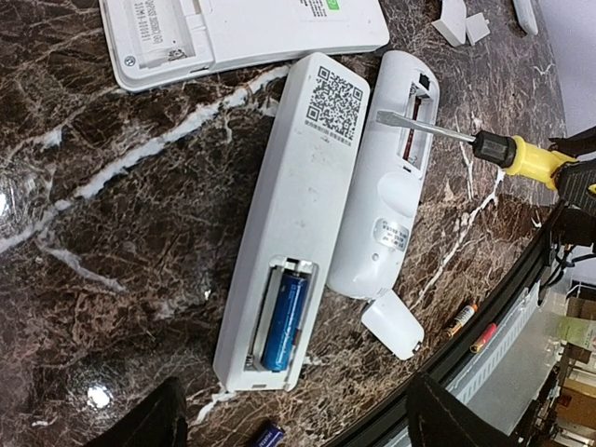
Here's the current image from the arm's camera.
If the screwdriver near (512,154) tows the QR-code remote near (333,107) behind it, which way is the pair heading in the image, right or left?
right

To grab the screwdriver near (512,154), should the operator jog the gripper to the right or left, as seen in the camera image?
right

